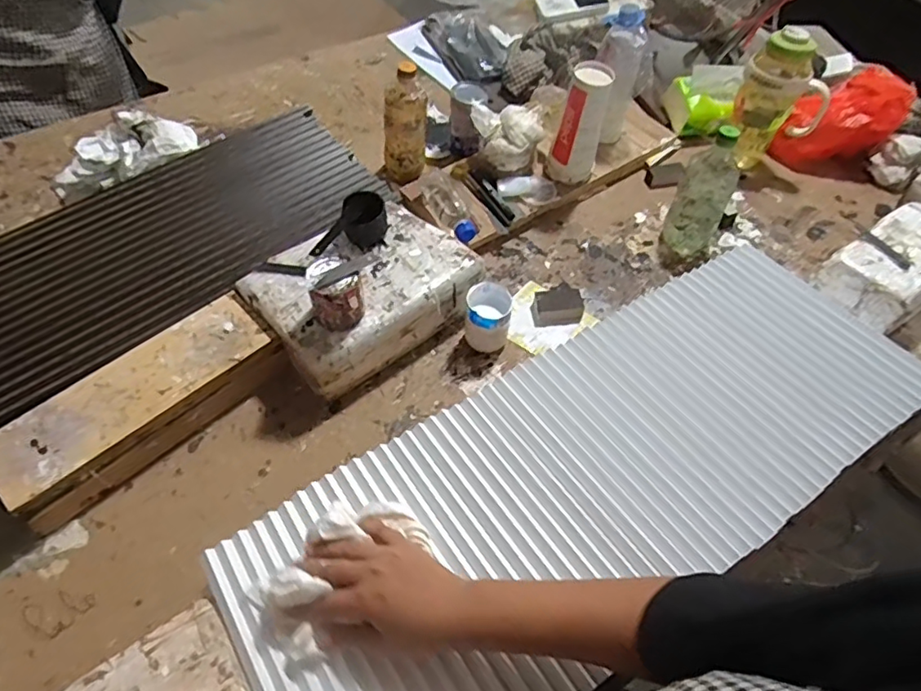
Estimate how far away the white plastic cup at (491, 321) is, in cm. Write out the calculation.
Opposite edges: (489, 281), (486, 353)
Physical span ≈ 10.1 cm
Apparent span = √((489 - 486)² + (353 - 281)²) = 72 px
Focal length ≈ 580 px
Distance = focal length · physical span / apparent span = 580 · 10.1 / 72 = 81.4 cm
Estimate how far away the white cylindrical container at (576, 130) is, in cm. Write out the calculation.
Opposite edges: (600, 62), (564, 184)
Physical span ≈ 20.7 cm
Apparent span = √((600 - 564)² + (184 - 62)²) = 127 px
Distance = focal length · physical span / apparent span = 580 · 20.7 / 127 = 94.5 cm
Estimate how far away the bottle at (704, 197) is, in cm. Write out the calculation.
Opposite edges: (732, 125), (669, 268)
Physical span ≈ 24.3 cm
Apparent span = √((732 - 669)² + (268 - 125)²) = 156 px
Distance = focal length · physical span / apparent span = 580 · 24.3 / 156 = 90.3 cm
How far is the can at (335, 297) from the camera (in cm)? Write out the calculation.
Opposite edges: (335, 257), (335, 331)
Physical span ≈ 9.1 cm
Apparent span = 331 - 257 = 74 px
Distance = focal length · physical span / apparent span = 580 · 9.1 / 74 = 71.3 cm
